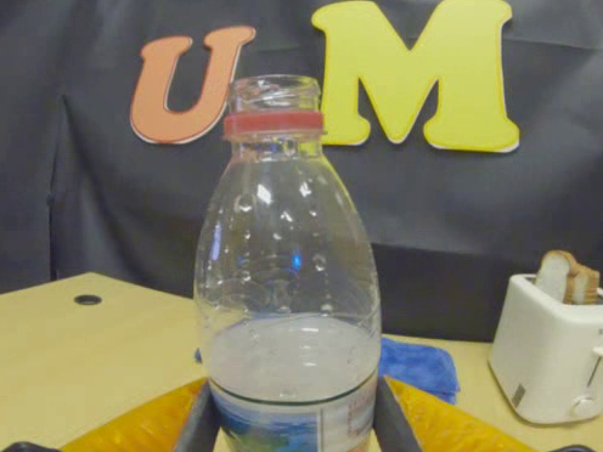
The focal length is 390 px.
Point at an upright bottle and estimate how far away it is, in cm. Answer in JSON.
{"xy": [288, 311], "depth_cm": 10.3}
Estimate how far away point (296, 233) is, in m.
0.105
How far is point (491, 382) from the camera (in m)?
0.474
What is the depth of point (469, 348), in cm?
59.8
